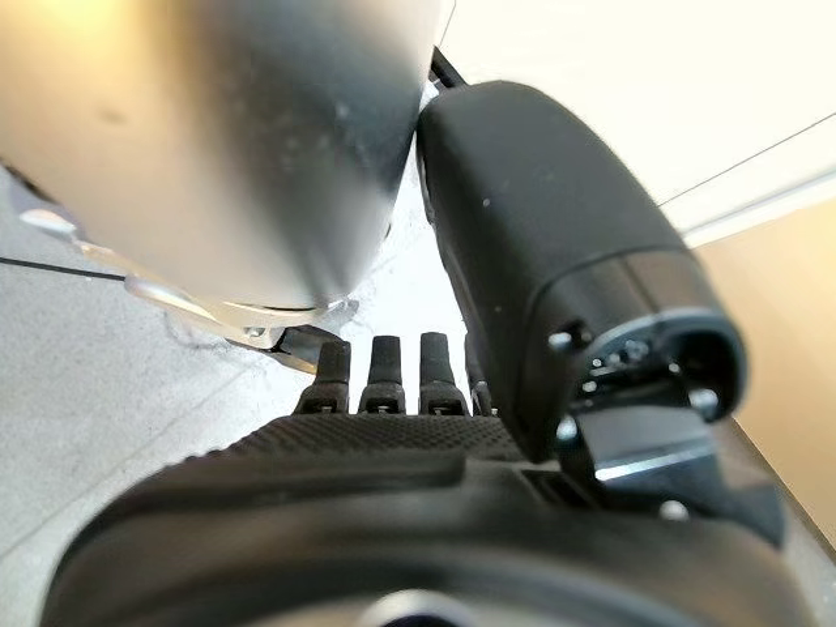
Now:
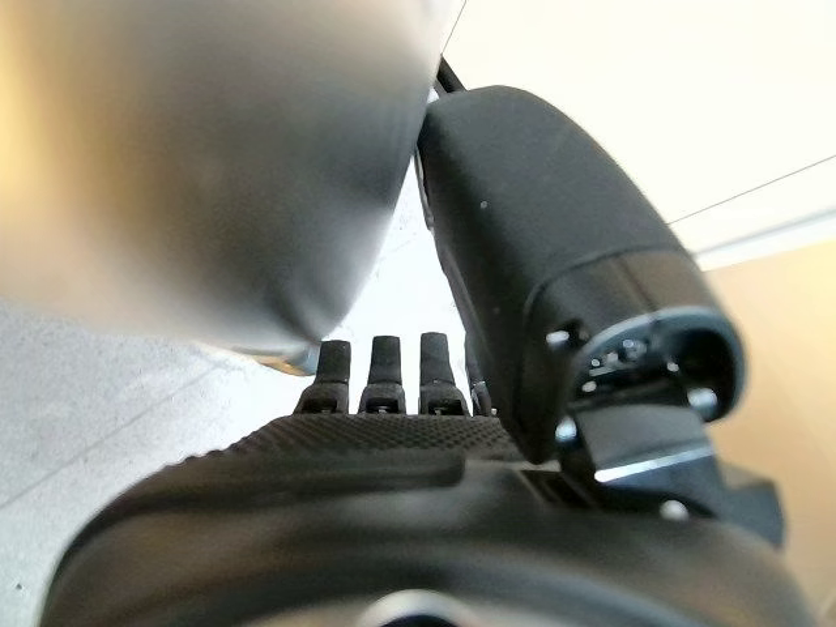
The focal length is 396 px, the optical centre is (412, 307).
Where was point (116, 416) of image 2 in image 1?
[151, 426]
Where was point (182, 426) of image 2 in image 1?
[214, 432]
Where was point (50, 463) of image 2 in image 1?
[90, 476]
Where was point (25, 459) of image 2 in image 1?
[66, 473]
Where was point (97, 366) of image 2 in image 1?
[128, 379]
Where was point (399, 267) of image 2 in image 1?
[412, 259]
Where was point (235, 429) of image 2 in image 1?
hidden
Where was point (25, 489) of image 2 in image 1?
[68, 503]
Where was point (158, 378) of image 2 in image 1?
[188, 386]
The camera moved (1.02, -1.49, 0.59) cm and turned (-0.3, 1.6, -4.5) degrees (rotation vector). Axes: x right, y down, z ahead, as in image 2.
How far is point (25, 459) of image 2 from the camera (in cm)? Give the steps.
In image 1: (66, 473)
Lens distortion: small
With the camera's turn undone = (66, 473) rotated by (0.3, -1.6, 4.5) degrees = (34, 446)
Shift in y = 446 − 459 = -13 px
Pixels from centre = 446 − 307 = 139 px
Depth = (focal length × move down − pixels from centre × move ahead) ÷ shift = (396 × (-1.49) − 139 × 0.59) ÷ (-13) = (-590.04 − 82.01) ÷ (-13) = -672.05 ÷ (-13) = 51.7 cm
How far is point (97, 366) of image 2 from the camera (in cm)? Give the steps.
In image 1: (128, 379)
Lens distortion: small
With the camera's turn undone = (128, 379) rotated by (0.3, -1.6, 4.5) degrees = (106, 355)
Shift in y = 355 − 366 = -11 px
Pixels from centre = 355 − 307 = 48 px
Depth = (focal length × move down − pixels from centre × move ahead) ÷ shift = (396 × (-1.49) − 48 × 0.59) ÷ (-11) = (-590.04 − 28.32) ÷ (-11) = -618.36 ÷ (-11) = 56.2 cm
